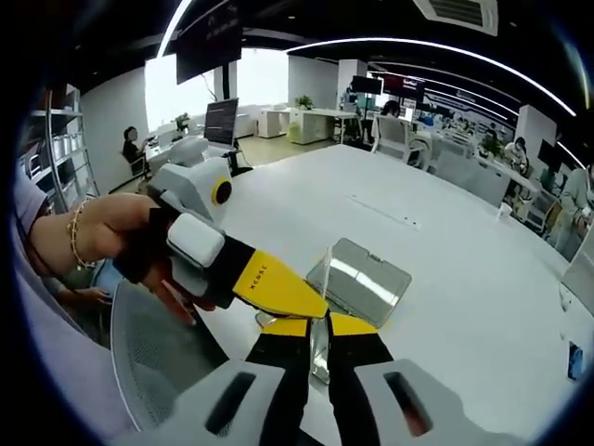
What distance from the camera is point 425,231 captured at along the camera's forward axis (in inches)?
21.29

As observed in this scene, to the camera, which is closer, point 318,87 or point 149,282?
point 149,282

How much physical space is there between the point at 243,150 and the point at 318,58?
397.5 centimetres

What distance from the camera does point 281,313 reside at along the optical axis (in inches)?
3.44

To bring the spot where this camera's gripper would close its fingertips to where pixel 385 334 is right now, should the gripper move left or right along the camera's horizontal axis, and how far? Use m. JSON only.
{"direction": "right", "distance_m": 0.123}

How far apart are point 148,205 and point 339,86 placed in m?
6.701

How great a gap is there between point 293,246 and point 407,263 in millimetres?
289

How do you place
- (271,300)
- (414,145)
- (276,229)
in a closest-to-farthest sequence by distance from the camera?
(271,300)
(276,229)
(414,145)

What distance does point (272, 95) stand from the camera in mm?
4215

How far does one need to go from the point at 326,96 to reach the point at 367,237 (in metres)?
6.237

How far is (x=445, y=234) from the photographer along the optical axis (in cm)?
53.0

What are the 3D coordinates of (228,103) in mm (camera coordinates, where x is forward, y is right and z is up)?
(721, -389, 571)

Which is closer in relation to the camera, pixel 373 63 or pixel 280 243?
pixel 280 243

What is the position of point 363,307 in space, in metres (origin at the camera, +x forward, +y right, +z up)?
(0.304, 0.087, -0.137)

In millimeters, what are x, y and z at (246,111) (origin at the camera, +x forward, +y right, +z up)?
(4034, -1621, 2839)

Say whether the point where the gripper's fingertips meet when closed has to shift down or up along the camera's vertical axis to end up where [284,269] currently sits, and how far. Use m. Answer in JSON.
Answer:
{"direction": "up", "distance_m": 0.033}

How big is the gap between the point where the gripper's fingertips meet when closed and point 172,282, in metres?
0.130

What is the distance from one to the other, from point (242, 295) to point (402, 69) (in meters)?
7.053

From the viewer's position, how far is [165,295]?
0.133m

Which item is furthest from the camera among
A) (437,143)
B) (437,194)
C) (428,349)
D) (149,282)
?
(437,143)

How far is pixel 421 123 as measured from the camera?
455.9 cm

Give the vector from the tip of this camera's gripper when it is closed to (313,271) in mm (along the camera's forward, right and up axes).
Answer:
(236, -9, -31)

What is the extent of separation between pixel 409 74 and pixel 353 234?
6.668 metres

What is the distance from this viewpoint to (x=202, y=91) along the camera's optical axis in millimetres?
2901

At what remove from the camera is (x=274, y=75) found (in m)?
3.929

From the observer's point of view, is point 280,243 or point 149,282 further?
point 280,243

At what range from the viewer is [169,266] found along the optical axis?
125mm
